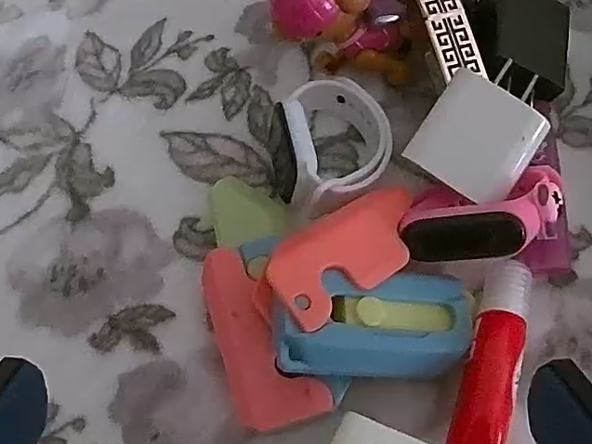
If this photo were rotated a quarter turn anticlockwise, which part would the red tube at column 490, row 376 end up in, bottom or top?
top

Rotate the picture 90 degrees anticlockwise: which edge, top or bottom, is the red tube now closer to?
top

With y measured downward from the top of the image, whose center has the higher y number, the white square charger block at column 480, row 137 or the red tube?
the red tube

